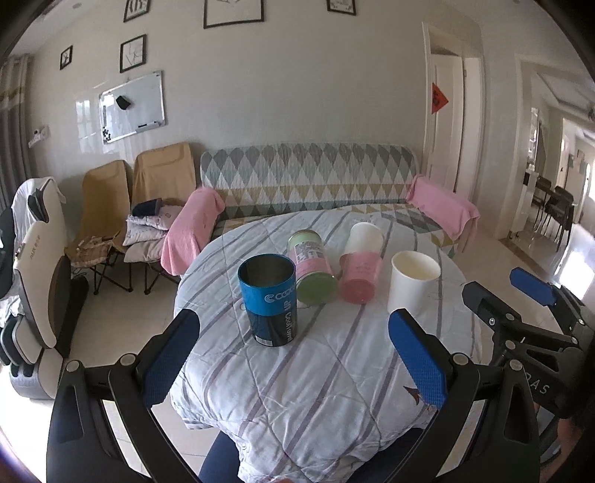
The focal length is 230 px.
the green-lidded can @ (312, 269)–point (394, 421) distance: 9.1 inches
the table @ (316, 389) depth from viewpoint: 8.7 inches
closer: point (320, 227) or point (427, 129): Point (320, 227)
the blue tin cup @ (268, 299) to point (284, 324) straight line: 1.9 inches
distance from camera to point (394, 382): 8.6 inches
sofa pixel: (308, 178)
